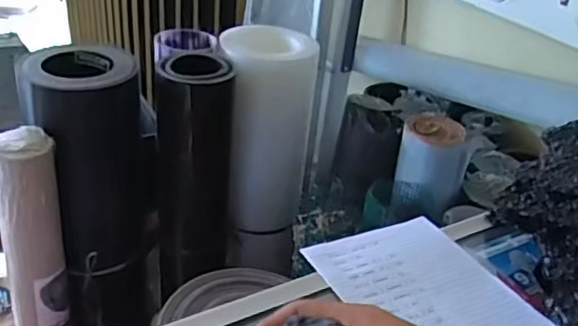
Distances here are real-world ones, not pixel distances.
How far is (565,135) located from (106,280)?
1038 mm

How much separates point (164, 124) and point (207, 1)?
4.240ft

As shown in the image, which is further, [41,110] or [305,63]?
[305,63]

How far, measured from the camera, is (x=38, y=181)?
116.5 centimetres

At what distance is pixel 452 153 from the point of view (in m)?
1.12

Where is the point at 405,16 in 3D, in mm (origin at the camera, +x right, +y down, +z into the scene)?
(336, -422, 1768)

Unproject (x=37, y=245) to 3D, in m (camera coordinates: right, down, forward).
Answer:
(-0.503, 0.165, 1.224)

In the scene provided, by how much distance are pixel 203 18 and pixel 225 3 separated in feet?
0.41

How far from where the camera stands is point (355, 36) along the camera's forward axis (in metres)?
1.83

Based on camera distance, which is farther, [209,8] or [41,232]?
[209,8]

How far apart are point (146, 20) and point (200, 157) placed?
1.25 meters

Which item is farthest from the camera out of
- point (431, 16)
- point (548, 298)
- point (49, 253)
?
point (431, 16)

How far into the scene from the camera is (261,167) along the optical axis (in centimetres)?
155.6

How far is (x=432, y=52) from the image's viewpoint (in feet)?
5.69

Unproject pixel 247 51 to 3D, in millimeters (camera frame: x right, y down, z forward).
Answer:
(-96, -261, 1428)

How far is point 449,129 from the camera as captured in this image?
43.59 inches

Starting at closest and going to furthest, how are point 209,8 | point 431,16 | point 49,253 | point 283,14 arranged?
point 49,253
point 431,16
point 283,14
point 209,8

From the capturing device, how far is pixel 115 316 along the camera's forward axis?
1466mm

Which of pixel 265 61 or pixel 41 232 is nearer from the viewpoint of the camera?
pixel 41 232

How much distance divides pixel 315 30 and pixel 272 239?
2.052ft

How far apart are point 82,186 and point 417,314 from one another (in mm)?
873

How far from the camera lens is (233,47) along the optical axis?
1433 mm

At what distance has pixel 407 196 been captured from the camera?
3.644 feet
